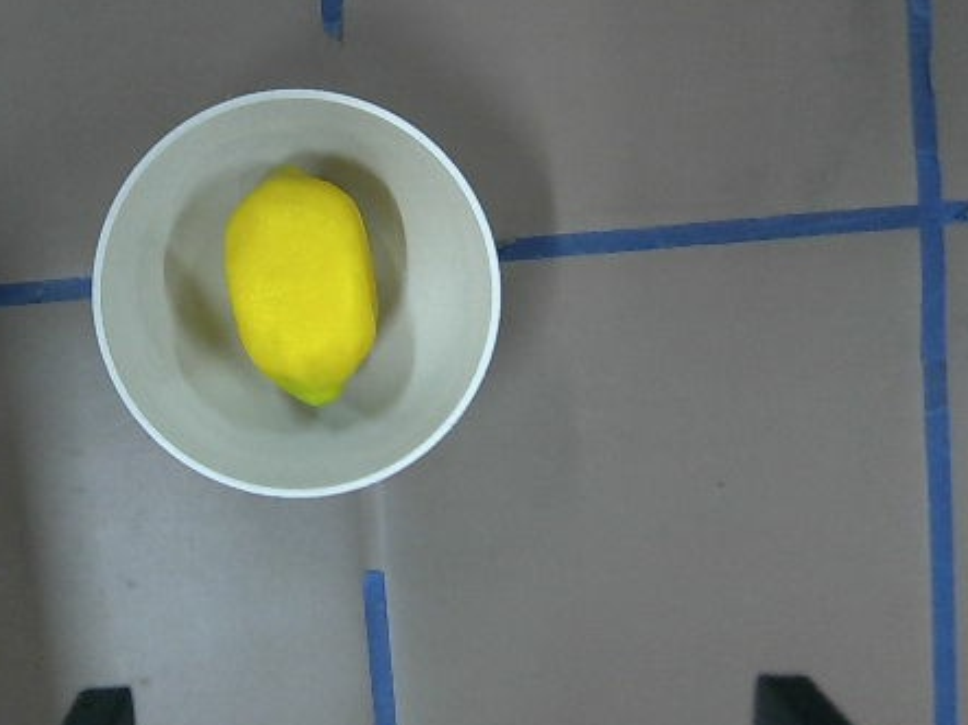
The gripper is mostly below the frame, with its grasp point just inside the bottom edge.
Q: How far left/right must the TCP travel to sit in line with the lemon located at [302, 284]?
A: 0.036 m left
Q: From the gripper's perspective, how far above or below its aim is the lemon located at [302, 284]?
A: 0.052 m up
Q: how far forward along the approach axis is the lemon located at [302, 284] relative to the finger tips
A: 0.243 m
